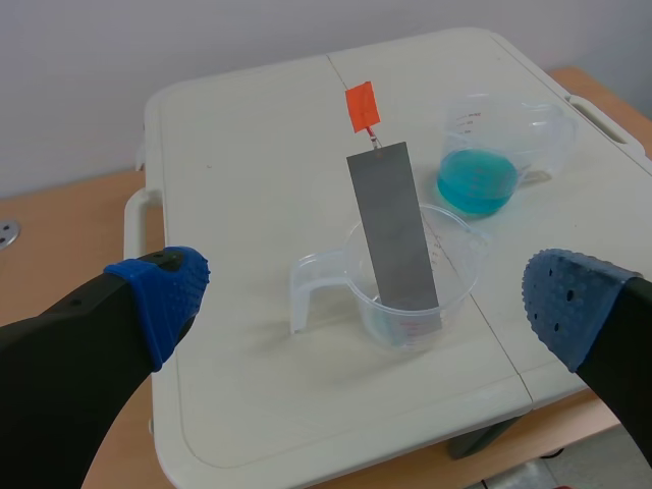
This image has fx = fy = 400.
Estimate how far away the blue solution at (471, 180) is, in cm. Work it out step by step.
True size ≈ 7.2 cm
Edges: (439, 173), (514, 190)
Size in pixels = √((514 − 439)² + (190 − 173)²) = 77 px
Depth = focal length × true size ÷ size in pixels = 400 × 7.2 ÷ 77 = 37.4 cm
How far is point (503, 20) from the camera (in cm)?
79.6
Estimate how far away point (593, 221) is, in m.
0.39
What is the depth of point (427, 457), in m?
0.46
